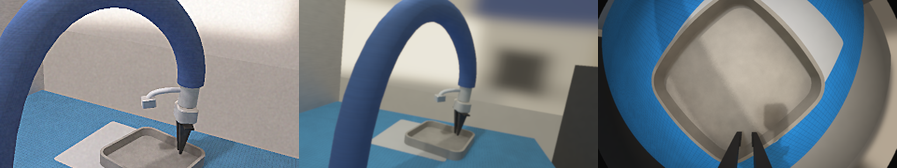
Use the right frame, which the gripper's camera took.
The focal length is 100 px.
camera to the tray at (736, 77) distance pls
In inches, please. 5.6 inches
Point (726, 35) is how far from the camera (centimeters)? 13.6 centimeters
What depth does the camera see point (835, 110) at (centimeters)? 15.6 centimeters
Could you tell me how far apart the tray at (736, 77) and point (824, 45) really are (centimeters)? 16.8 centimeters
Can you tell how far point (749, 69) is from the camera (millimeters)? 142 millimeters
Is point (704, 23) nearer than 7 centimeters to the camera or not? No
